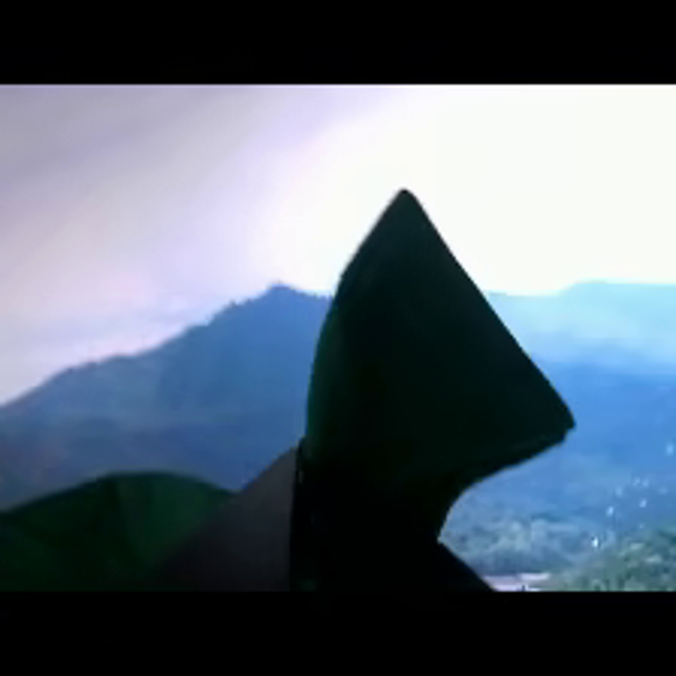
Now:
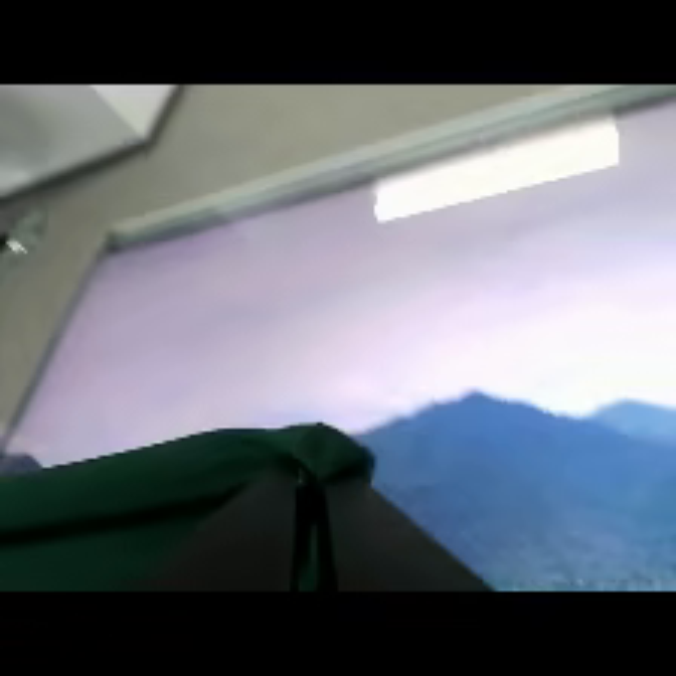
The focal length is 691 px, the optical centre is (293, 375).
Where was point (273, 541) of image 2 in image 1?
on the gripper
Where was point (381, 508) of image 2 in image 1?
on the gripper
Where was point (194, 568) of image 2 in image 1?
on the gripper
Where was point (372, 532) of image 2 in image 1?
on the gripper
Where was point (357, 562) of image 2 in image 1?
on the gripper
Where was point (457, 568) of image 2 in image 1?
on the gripper
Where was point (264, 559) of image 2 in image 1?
on the gripper
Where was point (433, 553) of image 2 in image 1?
on the gripper
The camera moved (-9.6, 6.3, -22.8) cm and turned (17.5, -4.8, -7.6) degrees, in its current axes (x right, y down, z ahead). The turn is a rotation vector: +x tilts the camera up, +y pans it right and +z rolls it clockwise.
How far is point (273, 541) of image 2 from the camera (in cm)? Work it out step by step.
In image 1: it moves with the camera, so can't triangulate
Depth by eye ≈ 11.6 cm
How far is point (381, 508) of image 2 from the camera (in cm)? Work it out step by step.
In image 1: it moves with the camera, so can't triangulate
Depth by eye ≈ 13.0 cm
